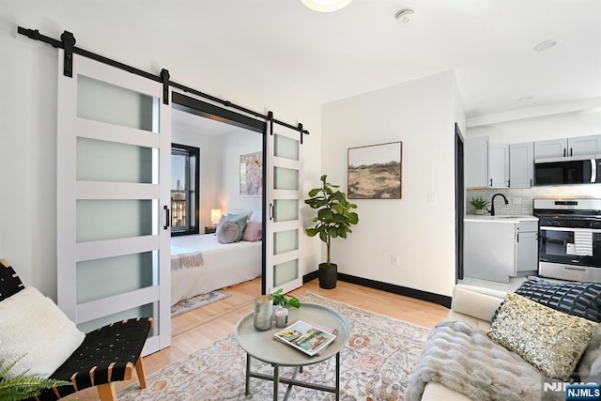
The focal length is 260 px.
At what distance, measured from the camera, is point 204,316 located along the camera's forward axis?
264 cm

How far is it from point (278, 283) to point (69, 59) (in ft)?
9.19

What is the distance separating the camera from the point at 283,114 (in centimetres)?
331

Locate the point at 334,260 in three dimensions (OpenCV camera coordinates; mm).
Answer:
(525, 920, 3916)

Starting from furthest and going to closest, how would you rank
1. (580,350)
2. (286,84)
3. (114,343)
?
(286,84), (114,343), (580,350)

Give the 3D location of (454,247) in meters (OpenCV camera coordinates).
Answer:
(1.74, 0.53, 2.88)

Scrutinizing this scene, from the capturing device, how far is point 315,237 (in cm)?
397

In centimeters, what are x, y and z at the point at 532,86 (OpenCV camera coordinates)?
(305, -149, 335)

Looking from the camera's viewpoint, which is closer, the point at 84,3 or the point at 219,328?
the point at 84,3

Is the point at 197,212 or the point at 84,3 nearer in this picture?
the point at 84,3

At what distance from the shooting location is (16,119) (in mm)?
1504

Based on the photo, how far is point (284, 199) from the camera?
3.34 meters

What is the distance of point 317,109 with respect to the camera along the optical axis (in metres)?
3.98

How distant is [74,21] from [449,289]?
407 cm

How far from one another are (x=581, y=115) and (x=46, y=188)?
658 centimetres

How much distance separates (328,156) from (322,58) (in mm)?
1510

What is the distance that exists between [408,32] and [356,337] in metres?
2.74

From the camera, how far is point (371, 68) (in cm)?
291

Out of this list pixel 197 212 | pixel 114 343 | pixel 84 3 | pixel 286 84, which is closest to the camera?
pixel 114 343

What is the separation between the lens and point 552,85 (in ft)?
10.9

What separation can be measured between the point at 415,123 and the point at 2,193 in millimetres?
3664

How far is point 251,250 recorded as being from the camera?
12.3 ft

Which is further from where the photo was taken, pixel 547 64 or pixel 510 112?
pixel 510 112
